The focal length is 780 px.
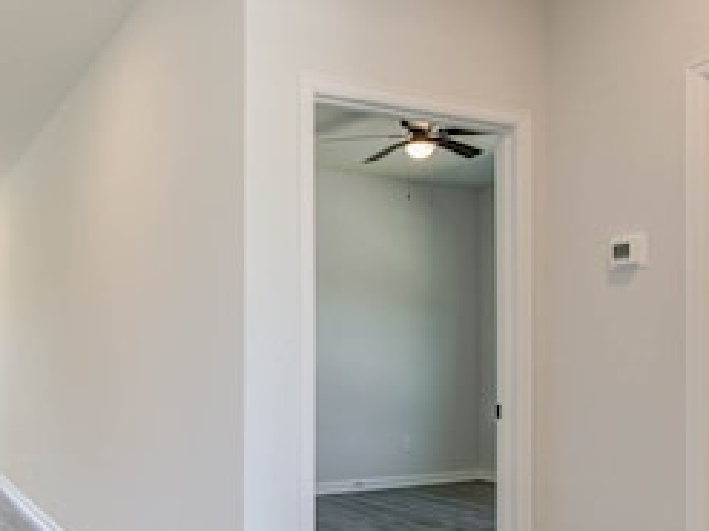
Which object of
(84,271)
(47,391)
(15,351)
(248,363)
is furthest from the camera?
(15,351)

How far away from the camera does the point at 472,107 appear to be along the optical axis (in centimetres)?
332

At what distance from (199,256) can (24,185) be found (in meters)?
3.84

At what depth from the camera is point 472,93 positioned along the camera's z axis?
11.0ft

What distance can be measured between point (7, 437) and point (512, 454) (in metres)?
5.11

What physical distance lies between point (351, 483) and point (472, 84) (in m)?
4.63

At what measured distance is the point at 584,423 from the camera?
3230 mm

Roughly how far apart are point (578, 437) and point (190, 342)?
160 cm

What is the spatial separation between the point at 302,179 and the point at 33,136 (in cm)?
371

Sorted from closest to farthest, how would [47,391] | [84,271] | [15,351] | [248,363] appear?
[248,363], [84,271], [47,391], [15,351]

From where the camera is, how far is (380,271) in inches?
299

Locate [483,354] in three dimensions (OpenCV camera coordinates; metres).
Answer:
(1.22, 0.94, 8.07)

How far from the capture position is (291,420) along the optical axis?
8.94 ft

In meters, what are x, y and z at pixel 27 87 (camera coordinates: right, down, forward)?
(-2.06, -1.10, 4.72)

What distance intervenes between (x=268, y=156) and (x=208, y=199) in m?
0.34

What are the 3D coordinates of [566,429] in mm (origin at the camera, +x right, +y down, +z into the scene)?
(829, 683, 3289)

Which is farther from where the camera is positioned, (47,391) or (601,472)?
(47,391)

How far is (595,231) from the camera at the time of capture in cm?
329

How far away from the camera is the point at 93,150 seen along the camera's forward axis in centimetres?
439

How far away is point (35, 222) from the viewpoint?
5706mm

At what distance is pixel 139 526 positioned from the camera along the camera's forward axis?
3.47m

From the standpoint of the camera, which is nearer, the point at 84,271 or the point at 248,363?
the point at 248,363

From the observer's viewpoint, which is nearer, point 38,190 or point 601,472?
point 601,472
